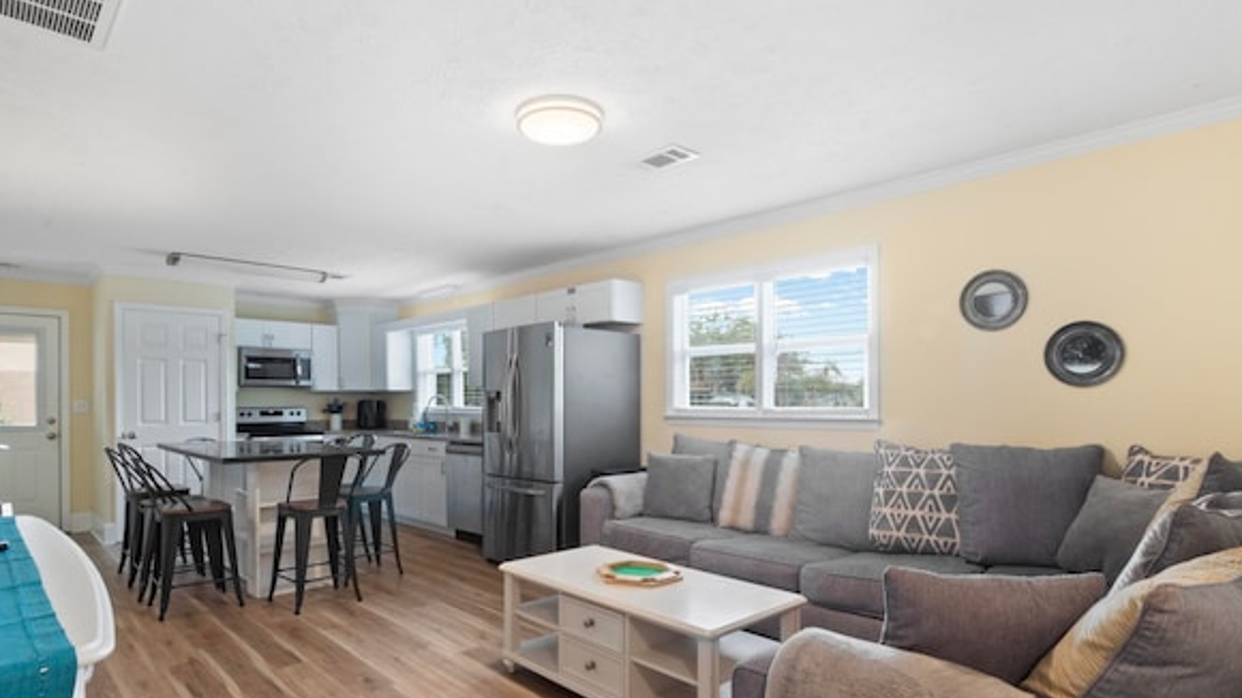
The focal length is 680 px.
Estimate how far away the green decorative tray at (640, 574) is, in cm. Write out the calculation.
Endpoints: (598, 572), (682, 575)
True size ≈ 34.8 cm
Size in pixels = √((682 - 598)² + (575 - 572)²) = 84 px
Distance from the camera = focal length × true size / size in pixels = 680 × 34.8 / 84 = 281.7 cm
